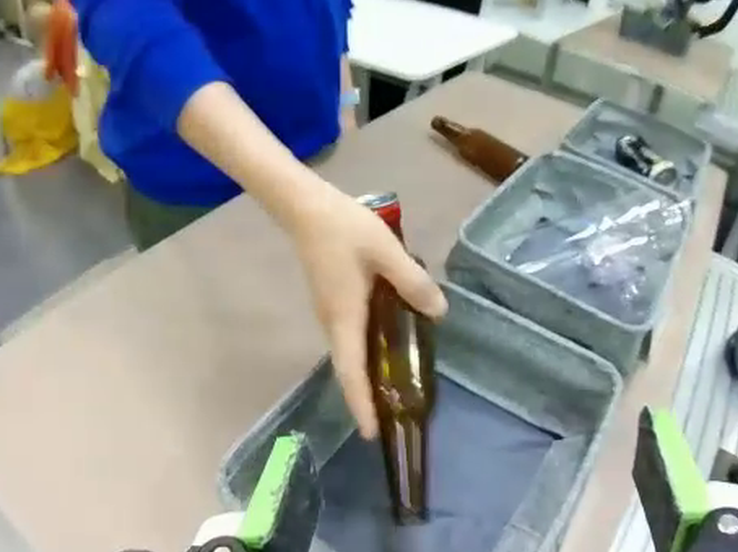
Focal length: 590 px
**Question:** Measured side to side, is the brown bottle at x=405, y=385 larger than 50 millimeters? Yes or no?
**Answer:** no

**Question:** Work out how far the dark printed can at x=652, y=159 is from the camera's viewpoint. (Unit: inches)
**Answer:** 35.8 inches

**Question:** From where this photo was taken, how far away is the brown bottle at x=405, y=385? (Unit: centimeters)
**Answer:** 37.7 centimeters

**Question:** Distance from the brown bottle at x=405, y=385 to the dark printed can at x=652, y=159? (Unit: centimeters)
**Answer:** 75.1 centimeters

